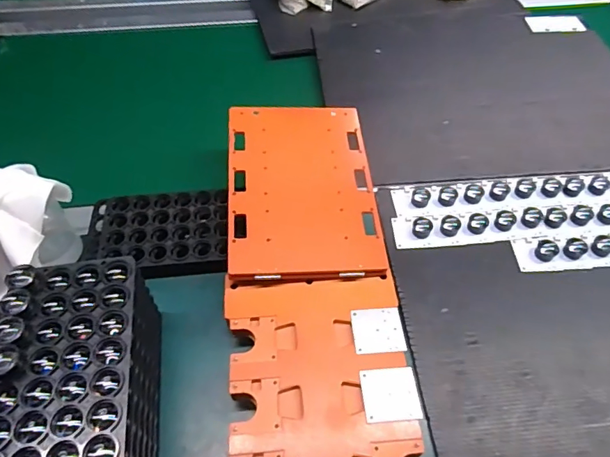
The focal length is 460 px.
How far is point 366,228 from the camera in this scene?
19.20 inches

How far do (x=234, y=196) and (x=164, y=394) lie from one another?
0.683ft

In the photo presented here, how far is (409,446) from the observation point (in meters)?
0.38

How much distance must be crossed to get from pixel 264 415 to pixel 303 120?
34.4 centimetres

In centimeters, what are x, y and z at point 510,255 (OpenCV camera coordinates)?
(23.4, 3.1, 52.7)

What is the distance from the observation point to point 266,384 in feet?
1.33

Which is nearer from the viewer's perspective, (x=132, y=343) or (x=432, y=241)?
(x=132, y=343)

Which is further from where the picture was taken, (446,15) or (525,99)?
(446,15)

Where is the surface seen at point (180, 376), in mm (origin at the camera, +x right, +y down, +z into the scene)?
(-120, 143, 446)

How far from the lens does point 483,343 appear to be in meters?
0.46

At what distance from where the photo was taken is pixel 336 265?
1.521ft

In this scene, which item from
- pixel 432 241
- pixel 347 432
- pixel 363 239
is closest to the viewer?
pixel 347 432

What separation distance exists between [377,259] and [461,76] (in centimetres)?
39.9

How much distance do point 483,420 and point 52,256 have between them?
45.8 cm

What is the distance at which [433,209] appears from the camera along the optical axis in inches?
22.01

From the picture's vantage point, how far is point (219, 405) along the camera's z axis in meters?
0.43

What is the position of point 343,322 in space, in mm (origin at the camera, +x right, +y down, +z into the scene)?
(37, 90, 443)

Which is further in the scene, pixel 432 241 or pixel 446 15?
pixel 446 15

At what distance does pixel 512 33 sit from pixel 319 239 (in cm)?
57.1

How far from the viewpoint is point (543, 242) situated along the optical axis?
0.52 meters

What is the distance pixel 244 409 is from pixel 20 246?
25.5 centimetres

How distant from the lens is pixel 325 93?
0.69 m

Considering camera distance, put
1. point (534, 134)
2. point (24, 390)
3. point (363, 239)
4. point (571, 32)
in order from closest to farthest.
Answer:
point (24, 390), point (363, 239), point (534, 134), point (571, 32)
